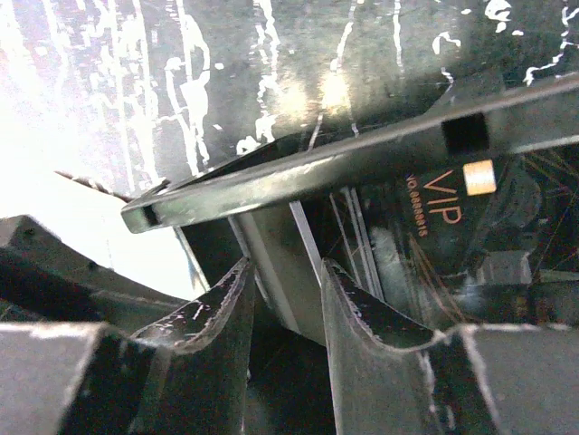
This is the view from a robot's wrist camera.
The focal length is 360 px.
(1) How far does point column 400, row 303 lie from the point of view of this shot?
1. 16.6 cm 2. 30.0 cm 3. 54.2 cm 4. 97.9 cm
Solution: 1.
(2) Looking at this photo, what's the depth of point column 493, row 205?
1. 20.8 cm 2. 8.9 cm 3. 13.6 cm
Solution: 3.
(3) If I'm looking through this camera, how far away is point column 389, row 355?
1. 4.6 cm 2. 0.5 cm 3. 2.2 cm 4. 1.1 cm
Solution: 1.
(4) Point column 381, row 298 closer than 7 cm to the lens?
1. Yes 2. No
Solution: 2.
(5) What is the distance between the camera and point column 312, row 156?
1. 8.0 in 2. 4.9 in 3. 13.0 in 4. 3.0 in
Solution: 4.
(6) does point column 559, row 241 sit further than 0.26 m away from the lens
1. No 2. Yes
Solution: 1.
